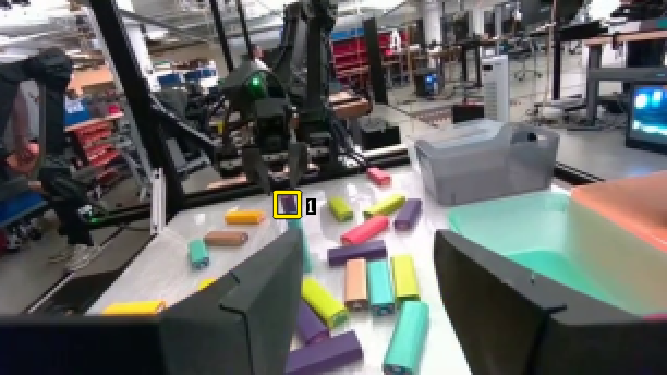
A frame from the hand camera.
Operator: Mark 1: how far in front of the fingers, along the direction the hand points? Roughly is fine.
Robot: about 327 millimeters
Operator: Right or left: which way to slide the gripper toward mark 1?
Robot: left
